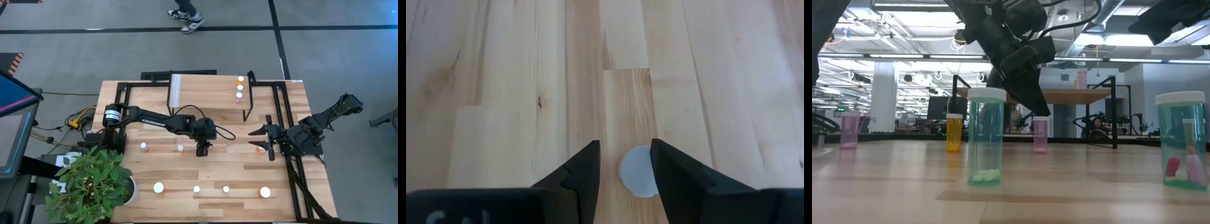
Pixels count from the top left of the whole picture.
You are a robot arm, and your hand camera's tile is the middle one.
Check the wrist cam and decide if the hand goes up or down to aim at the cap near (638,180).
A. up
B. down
B
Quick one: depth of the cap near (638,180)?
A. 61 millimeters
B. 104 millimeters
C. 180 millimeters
B
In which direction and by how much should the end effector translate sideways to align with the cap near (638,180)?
6 millimeters to the right.
